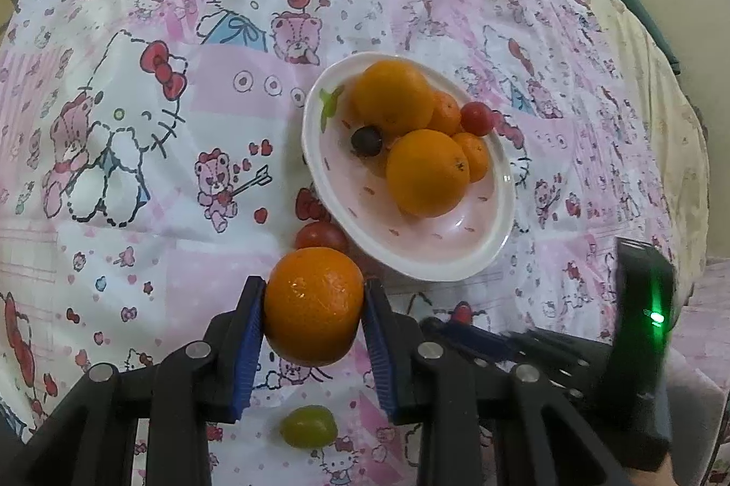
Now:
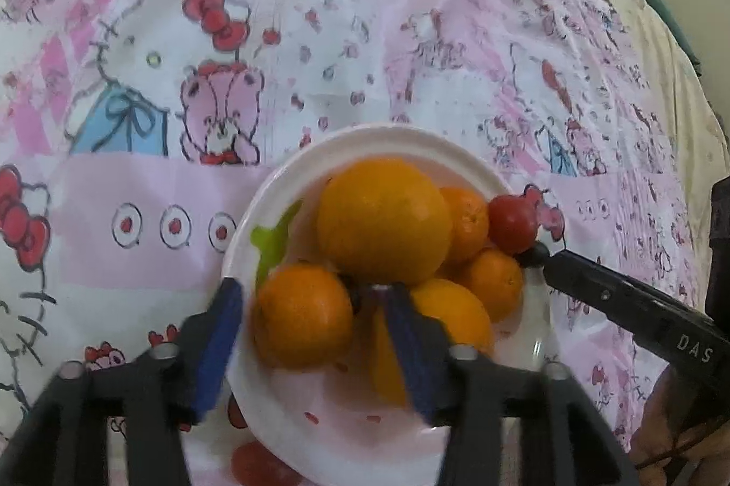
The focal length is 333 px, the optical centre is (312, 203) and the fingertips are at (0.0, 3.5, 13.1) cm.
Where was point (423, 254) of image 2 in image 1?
[417, 113]
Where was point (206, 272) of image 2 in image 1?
[290, 113]
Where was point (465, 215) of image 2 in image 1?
[443, 102]
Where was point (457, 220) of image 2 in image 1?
[438, 103]
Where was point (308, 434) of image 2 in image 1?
[352, 219]
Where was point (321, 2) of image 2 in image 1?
out of view
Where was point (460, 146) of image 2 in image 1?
[441, 74]
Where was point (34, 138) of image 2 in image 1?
[177, 32]
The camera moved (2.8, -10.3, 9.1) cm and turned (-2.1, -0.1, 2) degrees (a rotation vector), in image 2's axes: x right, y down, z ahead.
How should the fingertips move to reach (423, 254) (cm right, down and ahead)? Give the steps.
Match in image 1: (417, 113)
Lens distortion: too large to triangulate
Estimated depth ≈ 13.1 cm
Right of the camera ≈ 4.6 cm
Down from the camera ≈ 2.1 cm
Offset = (right, down, depth) - fingertips = (4.6, 2.1, 13.1) - (0.0, 3.5, 13.1) = (4.6, -1.4, 0.0) cm
Would the fingertips close on that exact spot? maybe
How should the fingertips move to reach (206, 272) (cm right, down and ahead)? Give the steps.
Match in image 1: (290, 113)
Lens distortion: small
Without the rotation = (290, 113) rotated by (2.1, 0.1, -2) degrees = (287, 101)
Disparity in y = 101 - 272 = -171 px
Pixels from centre = 101 - 203 = -102 px
Depth = (focal length * move down - pixels from centre * move ahead) / disparity = (333 * (-10.3) - (-102) * 9.1) / (-171) = (-3429.9 - (-928.2)) / (-171) = -2501.7 / (-171) = 14.6 cm
Right of the camera ≈ -4.9 cm
Down from the camera ≈ 3.2 cm
Offset = (right, down, depth) - fingertips = (-4.9, 3.2, 14.6) - (0.0, 3.5, 13.1) = (-4.9, -0.3, 1.5) cm
Would the fingertips close on that exact spot? no
